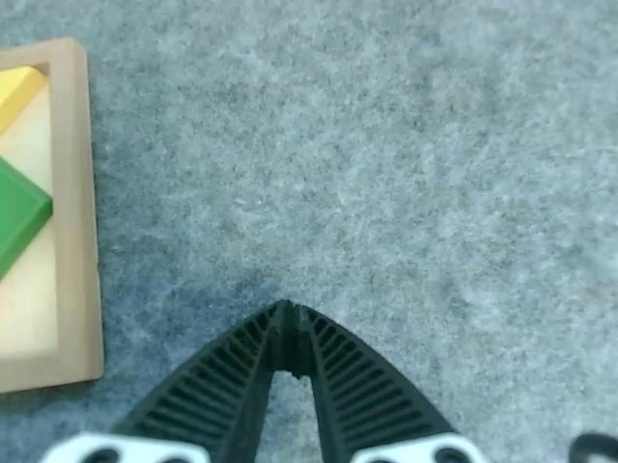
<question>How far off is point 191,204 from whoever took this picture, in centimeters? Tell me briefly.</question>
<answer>From the lens, point 191,204 is about 15 centimeters away.</answer>
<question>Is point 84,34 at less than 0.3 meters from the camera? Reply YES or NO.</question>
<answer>YES</answer>
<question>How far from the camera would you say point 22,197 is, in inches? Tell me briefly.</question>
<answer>From the lens, point 22,197 is about 6 inches away.</answer>
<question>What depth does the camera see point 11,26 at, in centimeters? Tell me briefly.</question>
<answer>Point 11,26 lies at roughly 17 centimeters from the camera.</answer>
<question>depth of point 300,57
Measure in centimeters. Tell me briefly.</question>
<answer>From where the picture was taken, point 300,57 is about 16 centimeters away.</answer>
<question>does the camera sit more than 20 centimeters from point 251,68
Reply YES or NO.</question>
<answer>NO</answer>
